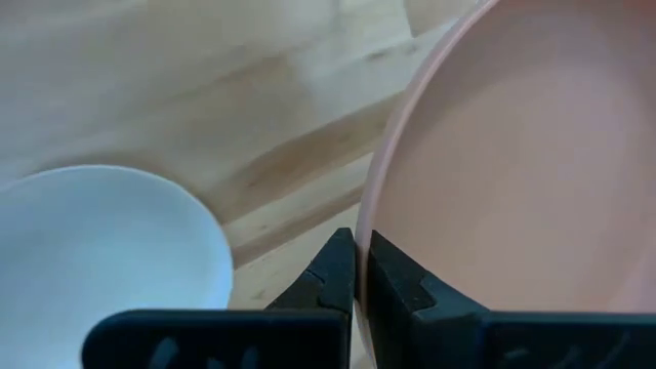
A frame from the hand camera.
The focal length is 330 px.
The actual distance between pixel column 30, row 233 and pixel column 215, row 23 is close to 20.5 centimetres.
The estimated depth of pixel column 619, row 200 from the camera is 15.6 centimetres.
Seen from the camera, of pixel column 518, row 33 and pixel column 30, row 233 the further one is pixel column 30, row 233.
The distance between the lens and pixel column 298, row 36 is 28.3 centimetres.
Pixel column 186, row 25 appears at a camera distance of 24.7 centimetres.
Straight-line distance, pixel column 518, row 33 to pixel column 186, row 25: 22.7 centimetres.
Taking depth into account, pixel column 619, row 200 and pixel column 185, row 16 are 29.4 centimetres apart.
